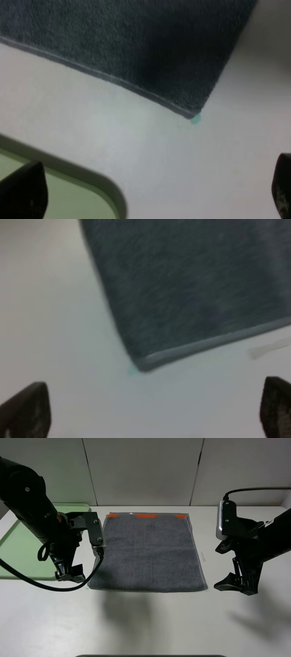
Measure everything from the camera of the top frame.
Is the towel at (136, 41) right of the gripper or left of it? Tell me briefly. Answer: Measured against the claw, the towel at (136, 41) lies left.
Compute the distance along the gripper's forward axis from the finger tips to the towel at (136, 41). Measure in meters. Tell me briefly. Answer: To be level with the towel at (136, 41), the gripper must still advance 0.104 m.
